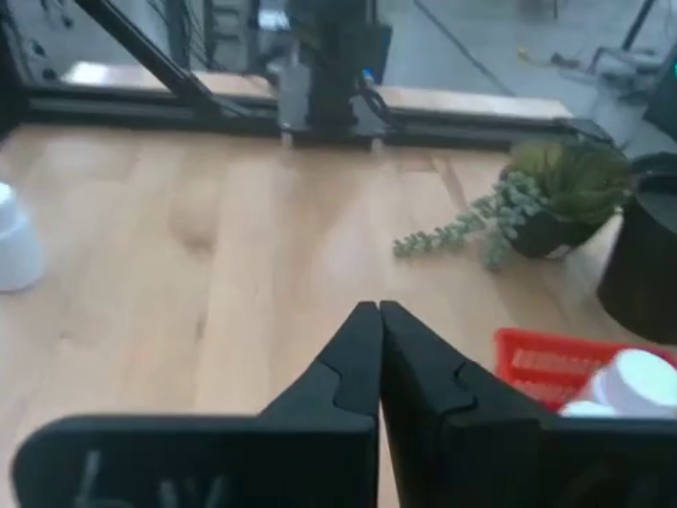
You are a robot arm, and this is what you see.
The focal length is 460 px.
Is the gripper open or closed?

The gripper is closed, with its two fingers together.

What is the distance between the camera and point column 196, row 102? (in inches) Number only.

20.2

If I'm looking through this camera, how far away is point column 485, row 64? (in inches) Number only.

141.0

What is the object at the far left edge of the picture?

A white bottle

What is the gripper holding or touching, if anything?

The gripper doesn't appear to be holding anything.

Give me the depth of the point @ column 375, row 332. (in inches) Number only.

3.4

